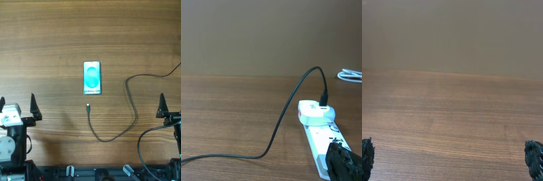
How far forward, along the gripper's axis, is the white adaptor at 316,111 from the tips of the jaws? Answer in inches. Tell me briefly.
Answer:
8.3in.
Give the horizontal offset in the image from the fingertips to the white adaptor at 316,111. Answer in inches. Tell me briefly.
Answer:
5.4in to the right, approximately.
